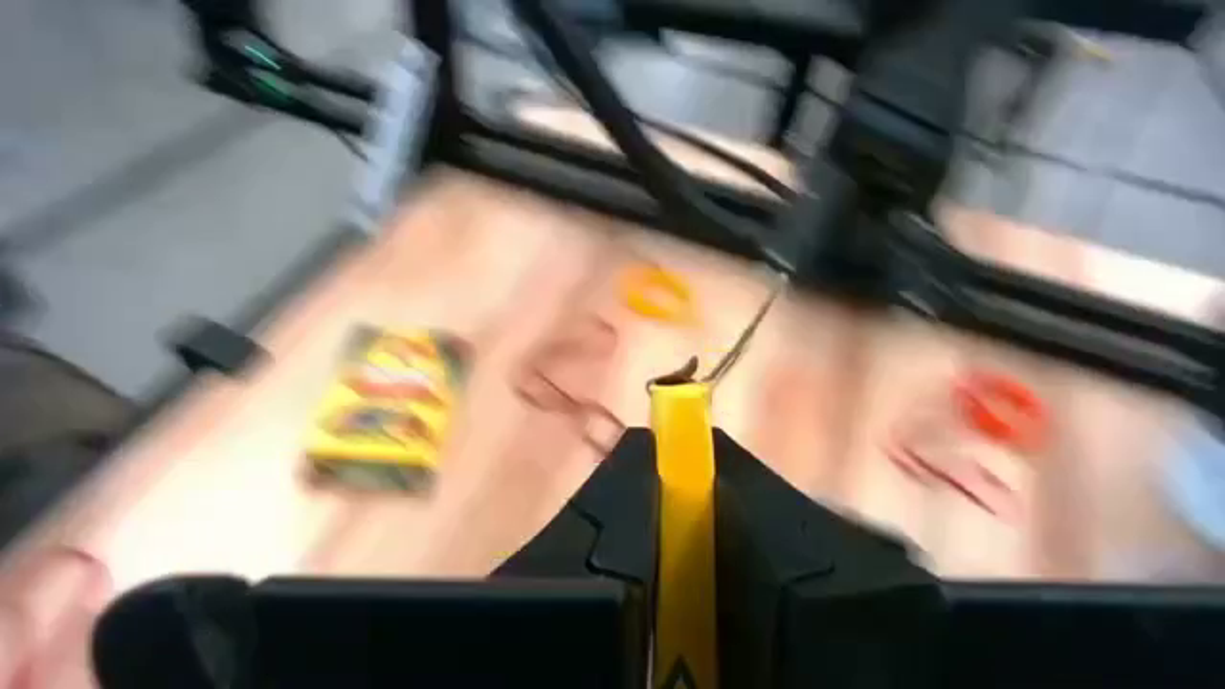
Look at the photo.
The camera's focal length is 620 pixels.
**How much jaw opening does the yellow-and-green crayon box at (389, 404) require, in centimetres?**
7.9cm.

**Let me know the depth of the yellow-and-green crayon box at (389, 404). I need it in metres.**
0.372m.

